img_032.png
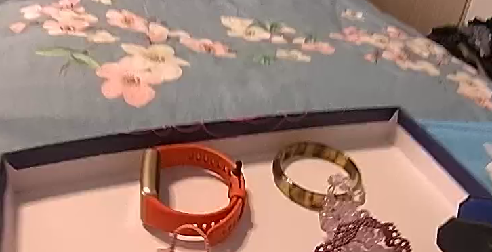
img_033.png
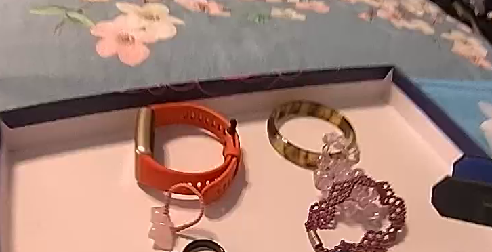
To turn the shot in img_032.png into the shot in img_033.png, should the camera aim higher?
No.
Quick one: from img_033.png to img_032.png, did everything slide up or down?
Down.
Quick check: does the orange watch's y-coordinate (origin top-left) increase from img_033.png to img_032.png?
Yes.
